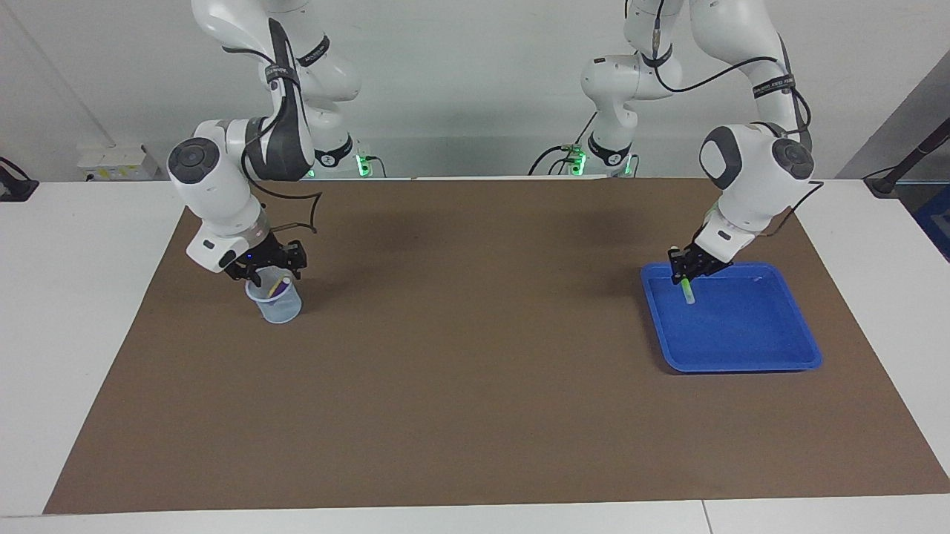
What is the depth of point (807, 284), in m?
1.067
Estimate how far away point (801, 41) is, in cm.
162.3
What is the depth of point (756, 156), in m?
0.697
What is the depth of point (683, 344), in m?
0.961
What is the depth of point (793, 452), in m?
0.843
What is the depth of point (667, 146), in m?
1.997
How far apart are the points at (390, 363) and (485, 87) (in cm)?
119.6
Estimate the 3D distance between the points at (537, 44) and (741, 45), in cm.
95.9
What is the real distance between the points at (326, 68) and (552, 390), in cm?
88.4
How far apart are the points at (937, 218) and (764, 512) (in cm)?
218.9
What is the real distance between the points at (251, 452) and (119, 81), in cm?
154.0
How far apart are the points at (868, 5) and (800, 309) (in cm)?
126.6
